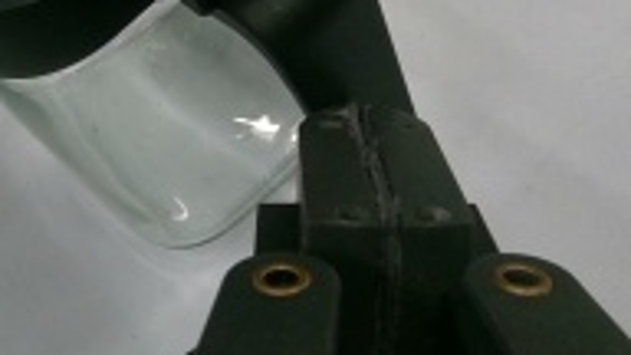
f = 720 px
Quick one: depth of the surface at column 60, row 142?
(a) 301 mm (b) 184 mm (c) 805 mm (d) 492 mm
b
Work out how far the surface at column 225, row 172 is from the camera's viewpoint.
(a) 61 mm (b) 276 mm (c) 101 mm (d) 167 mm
d
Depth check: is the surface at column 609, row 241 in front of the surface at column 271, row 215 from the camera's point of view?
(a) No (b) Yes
a
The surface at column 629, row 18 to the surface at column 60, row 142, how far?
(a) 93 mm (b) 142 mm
b
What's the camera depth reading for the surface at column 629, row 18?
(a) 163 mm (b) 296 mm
a
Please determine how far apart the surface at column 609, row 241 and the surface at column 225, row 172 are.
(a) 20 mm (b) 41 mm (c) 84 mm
c
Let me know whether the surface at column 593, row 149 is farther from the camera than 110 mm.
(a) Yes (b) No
a
